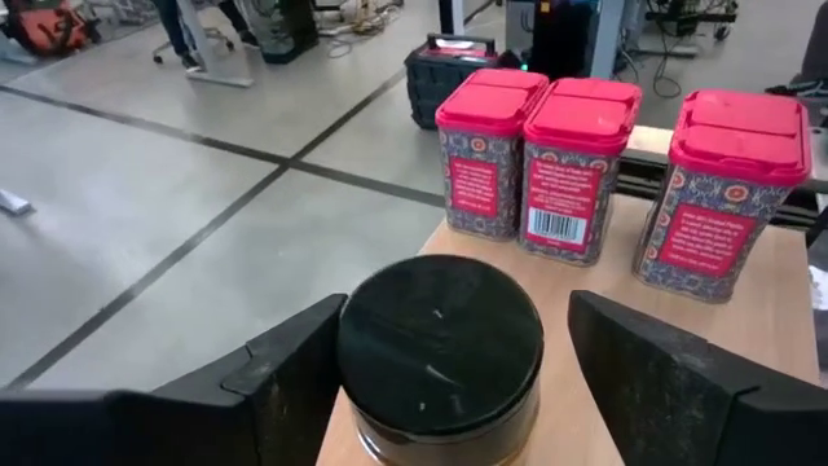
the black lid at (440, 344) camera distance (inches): 3.4
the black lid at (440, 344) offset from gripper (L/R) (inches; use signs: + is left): 0.2
